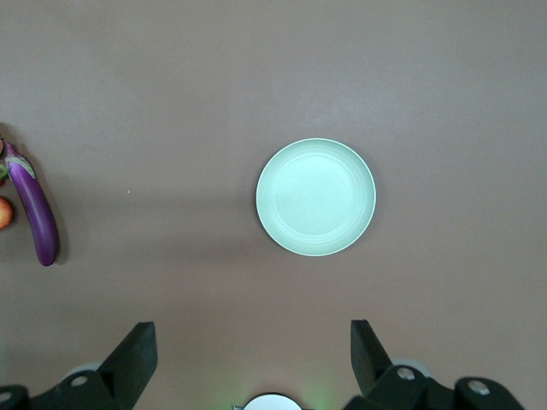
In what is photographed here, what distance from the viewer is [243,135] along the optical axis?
0.628 m

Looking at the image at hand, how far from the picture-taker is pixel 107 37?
24.01 inches

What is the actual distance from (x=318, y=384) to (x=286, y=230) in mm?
355

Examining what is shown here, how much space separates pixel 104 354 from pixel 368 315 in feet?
1.909

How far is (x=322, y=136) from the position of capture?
621 mm

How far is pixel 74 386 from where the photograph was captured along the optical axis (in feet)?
0.329

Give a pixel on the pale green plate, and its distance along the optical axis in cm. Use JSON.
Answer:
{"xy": [314, 197], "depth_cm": 63.4}

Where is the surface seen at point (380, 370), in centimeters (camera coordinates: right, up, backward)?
(3.6, -5.6, -11.2)

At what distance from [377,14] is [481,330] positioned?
0.647m

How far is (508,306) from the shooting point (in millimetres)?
660

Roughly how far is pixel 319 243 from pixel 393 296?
193 millimetres

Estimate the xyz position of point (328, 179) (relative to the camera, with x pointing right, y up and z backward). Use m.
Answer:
(0.100, 0.050, -0.628)

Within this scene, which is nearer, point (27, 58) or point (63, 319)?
point (27, 58)

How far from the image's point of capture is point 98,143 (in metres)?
0.645

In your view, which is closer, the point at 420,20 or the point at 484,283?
the point at 420,20

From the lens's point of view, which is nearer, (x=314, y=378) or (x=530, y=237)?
(x=530, y=237)

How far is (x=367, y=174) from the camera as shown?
2.019 ft

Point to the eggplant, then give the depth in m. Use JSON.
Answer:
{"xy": [34, 210], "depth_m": 0.631}

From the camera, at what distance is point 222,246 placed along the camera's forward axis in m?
0.669
